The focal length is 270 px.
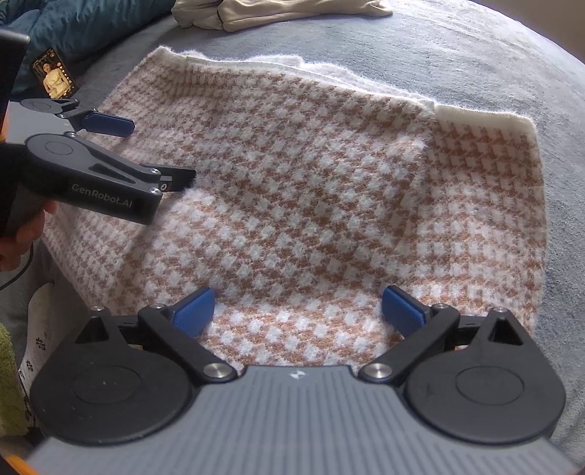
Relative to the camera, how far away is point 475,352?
0.066m

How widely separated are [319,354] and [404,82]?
33.6cm

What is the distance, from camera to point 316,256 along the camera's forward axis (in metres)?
0.175

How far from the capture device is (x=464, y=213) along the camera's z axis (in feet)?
0.551

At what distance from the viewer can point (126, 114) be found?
263mm

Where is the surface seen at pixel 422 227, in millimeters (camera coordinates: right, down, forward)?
(83, -5, 172)

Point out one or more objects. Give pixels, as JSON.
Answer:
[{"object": "phone", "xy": [55, 79]}]

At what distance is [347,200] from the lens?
177 millimetres

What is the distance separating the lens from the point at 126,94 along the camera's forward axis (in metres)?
0.269

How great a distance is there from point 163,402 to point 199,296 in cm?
8.9

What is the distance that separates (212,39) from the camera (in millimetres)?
413

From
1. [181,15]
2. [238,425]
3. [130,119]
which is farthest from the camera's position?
[181,15]

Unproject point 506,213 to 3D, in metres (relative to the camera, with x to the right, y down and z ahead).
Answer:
(0.154, -0.016, 0.160)

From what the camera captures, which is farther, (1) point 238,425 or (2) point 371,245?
(2) point 371,245

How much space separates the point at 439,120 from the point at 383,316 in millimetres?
149

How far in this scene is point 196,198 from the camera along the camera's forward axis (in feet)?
0.653

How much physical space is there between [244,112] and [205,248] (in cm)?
12.0

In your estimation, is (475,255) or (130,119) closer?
(475,255)
